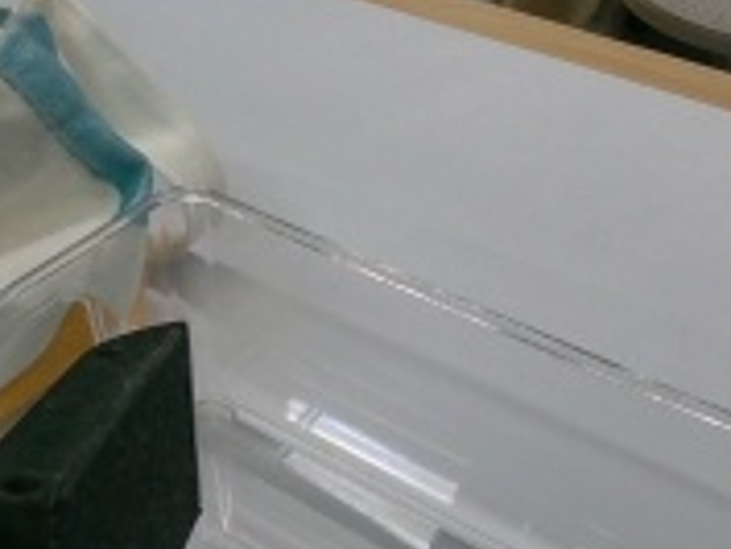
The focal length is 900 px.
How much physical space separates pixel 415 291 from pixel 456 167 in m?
0.09

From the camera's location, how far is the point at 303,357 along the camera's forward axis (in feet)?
0.95

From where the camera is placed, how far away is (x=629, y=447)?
265 mm

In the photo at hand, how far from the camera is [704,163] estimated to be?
40.0 centimetres

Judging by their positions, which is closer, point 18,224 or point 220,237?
point 18,224

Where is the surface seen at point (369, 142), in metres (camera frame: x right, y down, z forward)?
(0.002, -0.058, 0.398)

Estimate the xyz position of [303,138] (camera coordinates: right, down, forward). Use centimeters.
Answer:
(-2.7, -5.9, 39.9)

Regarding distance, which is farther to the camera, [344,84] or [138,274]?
[344,84]

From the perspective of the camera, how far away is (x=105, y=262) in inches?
8.86

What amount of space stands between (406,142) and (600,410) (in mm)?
168

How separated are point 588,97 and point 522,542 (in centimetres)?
27.1

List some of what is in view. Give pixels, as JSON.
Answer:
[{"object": "clear tray", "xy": [443, 344]}]

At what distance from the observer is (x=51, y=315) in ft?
0.72

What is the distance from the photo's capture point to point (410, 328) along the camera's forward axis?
30.3 centimetres

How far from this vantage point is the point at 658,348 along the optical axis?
0.985ft

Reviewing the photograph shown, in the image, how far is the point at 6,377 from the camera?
8.75 inches

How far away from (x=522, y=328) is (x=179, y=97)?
0.21m
